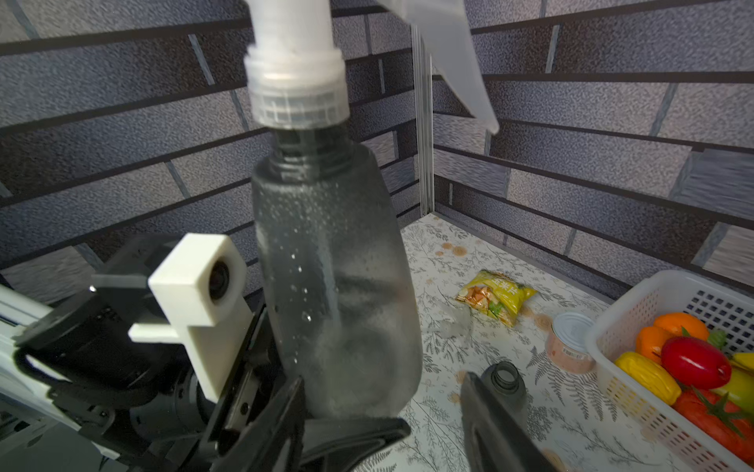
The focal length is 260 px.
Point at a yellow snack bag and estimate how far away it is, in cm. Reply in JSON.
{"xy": [493, 294], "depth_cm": 54.7}
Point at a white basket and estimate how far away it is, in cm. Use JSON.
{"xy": [674, 290], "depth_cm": 45.2}
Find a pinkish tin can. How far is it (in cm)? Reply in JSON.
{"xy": [569, 356], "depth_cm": 43.2}
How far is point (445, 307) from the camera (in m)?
0.59
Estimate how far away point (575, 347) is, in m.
0.42
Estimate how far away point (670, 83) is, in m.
0.39
